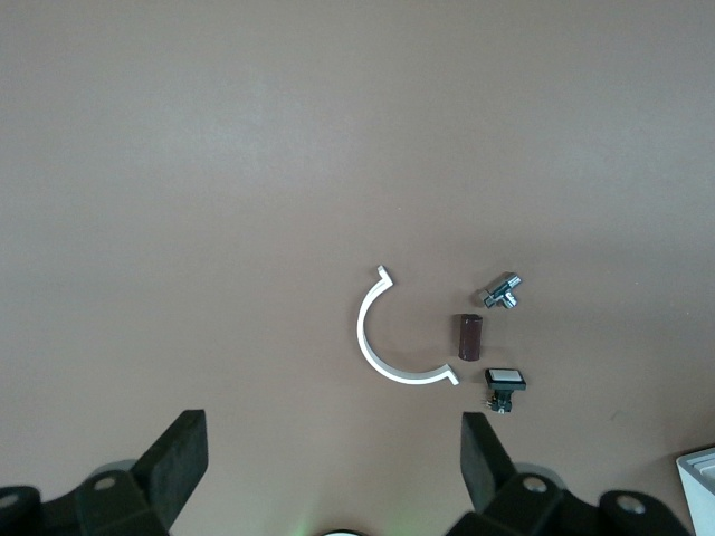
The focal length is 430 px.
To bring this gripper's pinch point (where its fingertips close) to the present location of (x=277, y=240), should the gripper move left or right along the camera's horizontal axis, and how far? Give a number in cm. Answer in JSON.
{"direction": "left", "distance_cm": 10.7}

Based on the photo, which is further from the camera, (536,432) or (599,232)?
(536,432)

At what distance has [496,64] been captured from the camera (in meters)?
0.548

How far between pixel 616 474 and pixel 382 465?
0.355 m

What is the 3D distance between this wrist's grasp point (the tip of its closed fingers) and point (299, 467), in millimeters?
579

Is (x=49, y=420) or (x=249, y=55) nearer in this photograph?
(x=249, y=55)

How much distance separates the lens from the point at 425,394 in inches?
25.37

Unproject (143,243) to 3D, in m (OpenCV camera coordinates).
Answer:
(-0.314, -0.042, 0.622)

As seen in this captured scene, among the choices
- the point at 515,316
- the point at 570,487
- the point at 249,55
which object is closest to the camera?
the point at 249,55

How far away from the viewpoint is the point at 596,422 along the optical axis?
63.8 cm

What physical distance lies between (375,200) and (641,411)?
49.7 centimetres

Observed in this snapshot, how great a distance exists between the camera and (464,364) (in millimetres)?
631

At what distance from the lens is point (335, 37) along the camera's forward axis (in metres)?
0.552

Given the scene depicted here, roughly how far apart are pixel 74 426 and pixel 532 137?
81.4 centimetres

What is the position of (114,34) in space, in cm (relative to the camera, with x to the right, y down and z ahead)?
(-32.5, -31.5, 56.6)

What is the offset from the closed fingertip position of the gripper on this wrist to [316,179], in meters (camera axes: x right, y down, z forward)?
(-0.050, -0.190, 0.425)

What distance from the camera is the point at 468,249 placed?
597 mm

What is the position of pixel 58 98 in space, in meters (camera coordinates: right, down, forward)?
(-0.413, -0.238, 0.587)

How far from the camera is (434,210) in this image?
58.9 centimetres

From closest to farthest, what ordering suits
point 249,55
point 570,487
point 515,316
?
point 249,55, point 515,316, point 570,487

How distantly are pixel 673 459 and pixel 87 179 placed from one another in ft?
3.115

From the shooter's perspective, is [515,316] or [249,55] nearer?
[249,55]

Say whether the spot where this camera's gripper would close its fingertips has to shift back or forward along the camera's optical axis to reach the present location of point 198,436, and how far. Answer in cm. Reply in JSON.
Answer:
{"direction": "back", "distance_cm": 2.0}

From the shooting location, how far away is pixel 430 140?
1.873 ft

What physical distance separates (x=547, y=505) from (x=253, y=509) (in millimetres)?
724

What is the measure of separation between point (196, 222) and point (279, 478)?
0.419m

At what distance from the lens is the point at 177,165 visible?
0.596 meters
